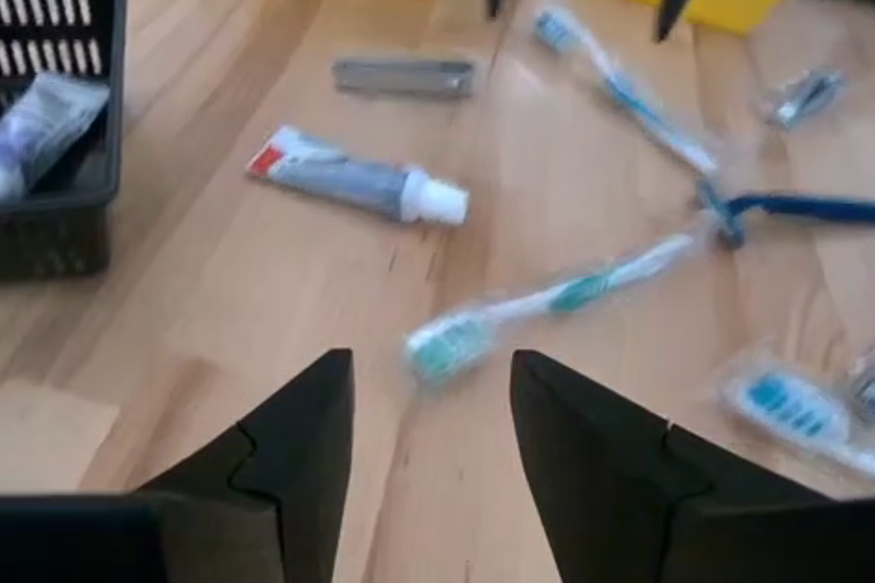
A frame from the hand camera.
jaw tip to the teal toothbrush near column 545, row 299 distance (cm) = 15.0
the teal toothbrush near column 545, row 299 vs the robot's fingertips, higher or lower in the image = higher
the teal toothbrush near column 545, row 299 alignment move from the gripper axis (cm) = 5.6 to the right, 3.8 down
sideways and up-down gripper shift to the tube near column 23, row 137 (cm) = 15.6 to the left, 2.5 up
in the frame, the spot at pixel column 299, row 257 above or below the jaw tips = above
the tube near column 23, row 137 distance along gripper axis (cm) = 15.2
